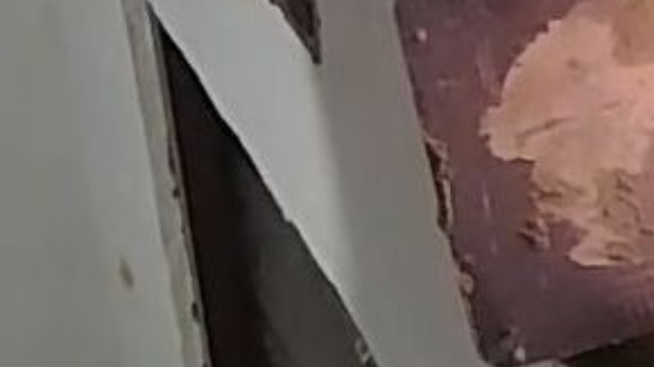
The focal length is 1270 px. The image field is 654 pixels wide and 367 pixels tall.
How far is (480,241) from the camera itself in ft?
1.471

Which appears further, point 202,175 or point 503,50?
point 202,175

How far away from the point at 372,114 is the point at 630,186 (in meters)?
0.207

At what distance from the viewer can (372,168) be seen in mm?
642

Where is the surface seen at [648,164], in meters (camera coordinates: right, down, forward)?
(0.117, -0.007, 0.453)

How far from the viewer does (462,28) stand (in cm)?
44.9

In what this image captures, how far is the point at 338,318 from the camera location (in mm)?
1325

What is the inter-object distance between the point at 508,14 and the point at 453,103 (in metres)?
0.038

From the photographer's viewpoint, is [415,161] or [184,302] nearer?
[415,161]

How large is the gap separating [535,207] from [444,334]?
0.186m

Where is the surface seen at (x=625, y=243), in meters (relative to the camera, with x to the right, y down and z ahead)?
(0.107, 0.022, 0.449)

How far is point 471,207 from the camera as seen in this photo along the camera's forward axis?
45.0 cm

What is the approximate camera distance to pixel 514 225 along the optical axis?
1.474ft

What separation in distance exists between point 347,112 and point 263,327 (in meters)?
0.793

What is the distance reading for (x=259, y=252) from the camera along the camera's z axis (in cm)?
133.6

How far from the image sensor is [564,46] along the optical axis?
1.490 feet

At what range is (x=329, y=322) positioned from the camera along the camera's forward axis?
1.330 metres

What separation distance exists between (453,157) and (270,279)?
911mm

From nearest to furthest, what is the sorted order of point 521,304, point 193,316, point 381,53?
point 521,304
point 381,53
point 193,316

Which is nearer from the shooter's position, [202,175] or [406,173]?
[406,173]

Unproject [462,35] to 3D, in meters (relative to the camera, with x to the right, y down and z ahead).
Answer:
(0.048, -0.053, 0.449)

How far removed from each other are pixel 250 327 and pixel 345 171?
0.798 metres

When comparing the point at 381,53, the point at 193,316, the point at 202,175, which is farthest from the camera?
the point at 193,316
